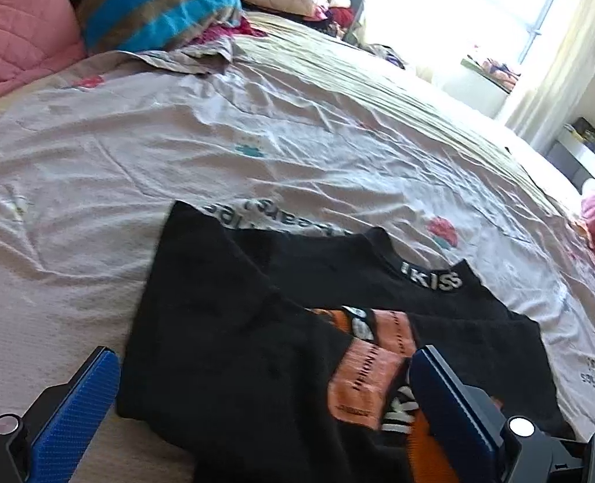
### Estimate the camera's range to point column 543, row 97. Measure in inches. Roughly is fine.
Around 89 in.

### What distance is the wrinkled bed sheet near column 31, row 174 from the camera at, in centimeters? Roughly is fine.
Depth: 27 cm.

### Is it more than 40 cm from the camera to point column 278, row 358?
No

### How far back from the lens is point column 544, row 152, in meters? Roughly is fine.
Approximately 2.55 m.

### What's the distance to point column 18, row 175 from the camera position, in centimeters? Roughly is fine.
26 cm.

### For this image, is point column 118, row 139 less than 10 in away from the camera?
No

